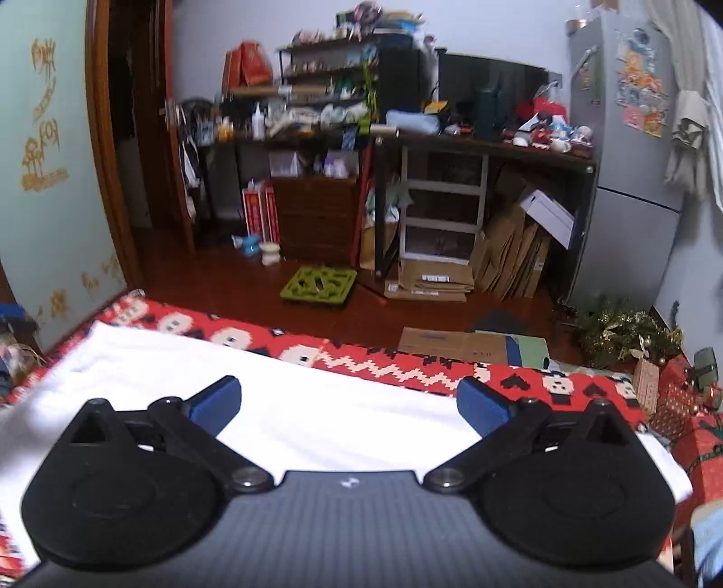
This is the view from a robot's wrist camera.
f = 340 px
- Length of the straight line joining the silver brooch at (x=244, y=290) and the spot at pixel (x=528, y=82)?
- I don't see any silver brooch in this image.
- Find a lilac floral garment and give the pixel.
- I don't see a lilac floral garment.
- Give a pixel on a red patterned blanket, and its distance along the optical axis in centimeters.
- (x=406, y=367), 45 centimeters
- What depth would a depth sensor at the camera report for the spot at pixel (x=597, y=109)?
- ~95 centimeters.
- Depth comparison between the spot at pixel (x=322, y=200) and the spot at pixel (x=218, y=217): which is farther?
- The spot at pixel (x=218, y=217).
